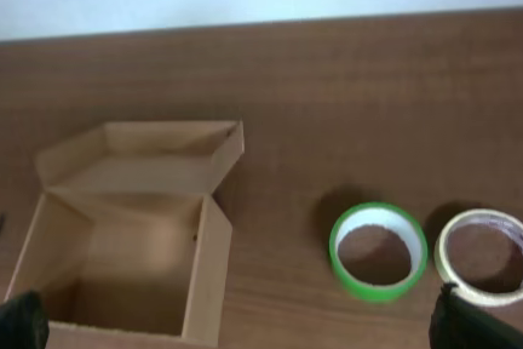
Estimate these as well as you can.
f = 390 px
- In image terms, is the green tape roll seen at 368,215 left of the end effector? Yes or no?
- no
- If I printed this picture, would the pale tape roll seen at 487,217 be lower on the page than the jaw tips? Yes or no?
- no
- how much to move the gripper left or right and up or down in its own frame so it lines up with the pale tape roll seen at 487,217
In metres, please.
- 0.249 m right and 0.140 m down
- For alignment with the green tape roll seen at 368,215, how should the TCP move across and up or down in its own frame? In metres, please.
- 0.132 m right and 0.144 m down
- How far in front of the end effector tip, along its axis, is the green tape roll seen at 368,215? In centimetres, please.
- approximately 28.0 cm
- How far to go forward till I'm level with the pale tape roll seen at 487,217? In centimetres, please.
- approximately 26.9 cm
